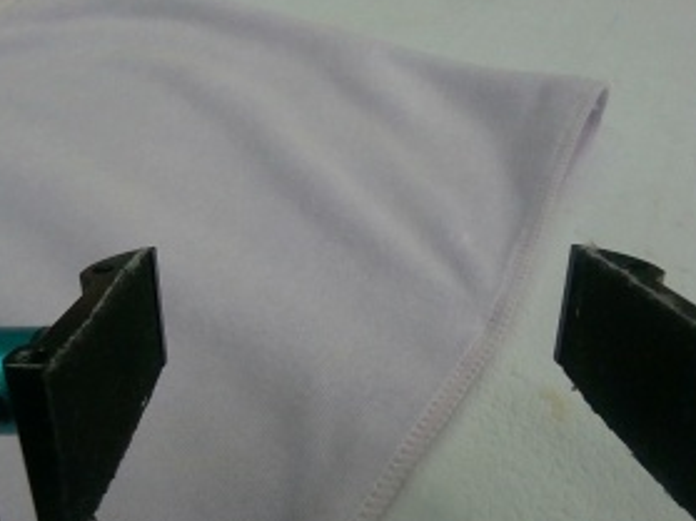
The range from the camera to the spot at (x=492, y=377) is 0.169 metres.
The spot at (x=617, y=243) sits 0.206 metres from the camera.
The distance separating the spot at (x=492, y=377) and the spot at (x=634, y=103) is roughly 0.172 metres.
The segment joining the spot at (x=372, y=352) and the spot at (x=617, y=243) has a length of 0.102 metres.
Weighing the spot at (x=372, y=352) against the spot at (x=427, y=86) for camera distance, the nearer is the spot at (x=372, y=352).
